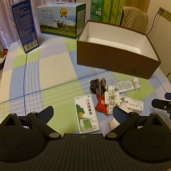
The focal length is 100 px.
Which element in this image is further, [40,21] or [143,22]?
[143,22]

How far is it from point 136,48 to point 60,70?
0.465 metres

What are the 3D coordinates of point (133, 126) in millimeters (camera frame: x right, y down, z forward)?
(44, 37, 76)

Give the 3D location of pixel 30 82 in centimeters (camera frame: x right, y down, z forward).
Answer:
(-21.8, -0.9, 34.4)

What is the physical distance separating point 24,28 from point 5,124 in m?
0.453

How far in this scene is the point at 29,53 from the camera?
1.435 ft

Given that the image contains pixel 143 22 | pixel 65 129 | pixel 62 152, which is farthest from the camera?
pixel 143 22

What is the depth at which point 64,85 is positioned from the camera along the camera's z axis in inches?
13.76

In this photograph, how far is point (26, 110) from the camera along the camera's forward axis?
11.23 inches

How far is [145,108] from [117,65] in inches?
7.82

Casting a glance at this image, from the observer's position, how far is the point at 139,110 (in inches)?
11.05

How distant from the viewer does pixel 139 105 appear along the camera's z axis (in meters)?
0.288

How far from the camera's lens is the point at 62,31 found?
0.499 meters

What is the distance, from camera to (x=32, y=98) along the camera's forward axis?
0.311 meters

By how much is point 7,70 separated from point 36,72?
180 mm

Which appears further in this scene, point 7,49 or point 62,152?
point 7,49

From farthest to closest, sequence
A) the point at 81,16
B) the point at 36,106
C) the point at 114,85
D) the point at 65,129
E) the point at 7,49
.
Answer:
1. the point at 7,49
2. the point at 81,16
3. the point at 114,85
4. the point at 36,106
5. the point at 65,129

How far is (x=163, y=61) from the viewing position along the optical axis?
747 millimetres

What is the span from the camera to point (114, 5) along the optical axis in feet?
1.416

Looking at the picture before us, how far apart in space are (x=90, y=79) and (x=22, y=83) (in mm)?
278

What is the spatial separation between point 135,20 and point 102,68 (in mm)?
707

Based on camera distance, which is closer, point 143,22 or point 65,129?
point 65,129

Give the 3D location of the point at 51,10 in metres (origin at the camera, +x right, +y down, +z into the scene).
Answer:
(-0.181, -0.404, 0.395)
